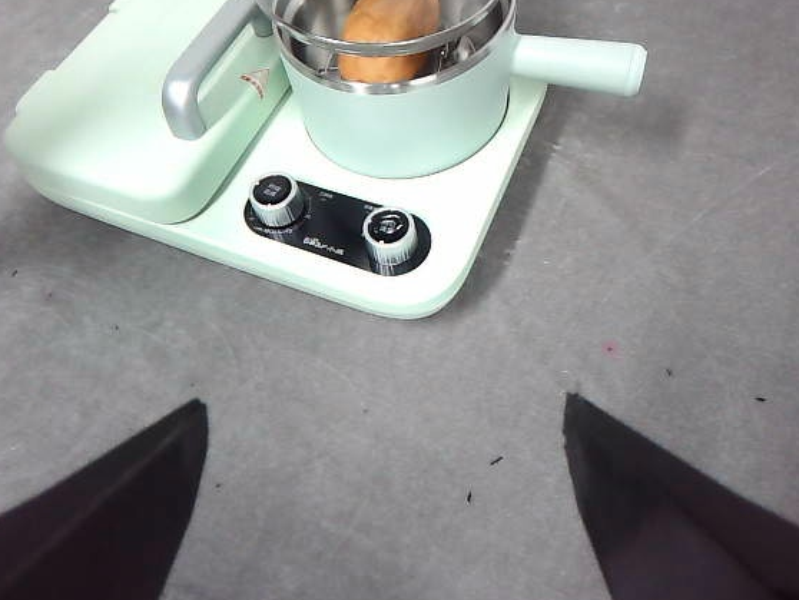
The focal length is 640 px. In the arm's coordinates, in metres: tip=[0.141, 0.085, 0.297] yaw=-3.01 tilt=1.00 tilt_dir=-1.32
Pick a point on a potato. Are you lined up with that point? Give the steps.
Potato: pixel (390, 23)
Going straight down, the gripper lands: below the image
Offset right in the image ≈ -0.021 m
Offset up in the image ≈ 0.317 m
Image right, in the arm's axes = (cos(yaw), sin(yaw)) = (cos(-3.01), sin(-3.01)) = (-0.991, -0.131)
Image up, in the arm's axes = (-sin(yaw), cos(yaw)) = (0.131, -0.991)
Move = offset right × image right + offset up × image up = -0.021 × (-0.991, -0.131) + 0.317 × (0.131, -0.991) = (0.062, -0.311) m
Goal = tip + move = (0.141, 0.085) + (0.062, -0.311) = (0.203, -0.226) m
Length of the move = √(0.062² + (-0.311)²) = 0.317 m
Lined up (within 0.02 m)? 0.317 ≥ 0.02, so no
